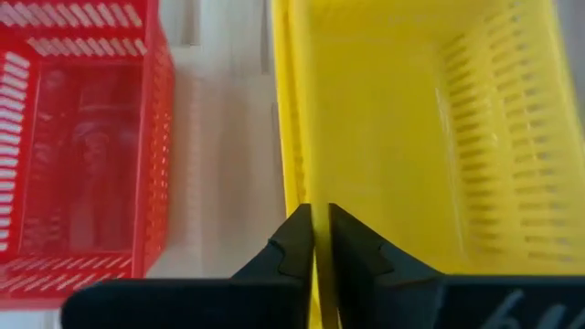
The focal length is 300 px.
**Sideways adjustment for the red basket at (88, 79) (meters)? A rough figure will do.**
left 0.15 meters

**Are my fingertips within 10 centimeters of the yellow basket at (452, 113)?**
no

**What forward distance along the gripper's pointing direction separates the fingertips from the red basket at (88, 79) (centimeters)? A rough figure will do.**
10 centimeters

